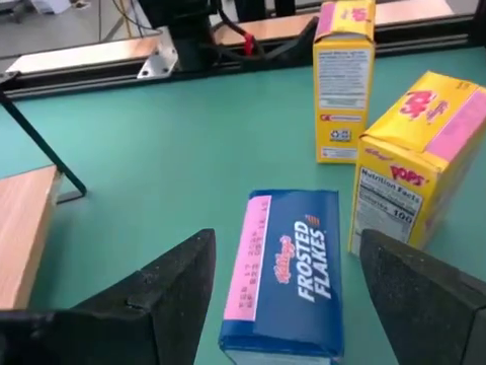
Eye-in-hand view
9 inches forward along the gripper axis — would that still leave it short of the yellow box located at 344,47? Return a boolean.
Answer:
false
Figure out whether the yellow box located at 344,47 lies left or right of the hand.
Answer:
right
How far apart are the jaw tips and the small blue cardboard cereal box located at 281,323? [inches]
Answer:
1.1 inches
In the end effector frame, what up/down move lines me up with the yellow box located at 344,47? [inches]
Answer:
up: 2.7 inches
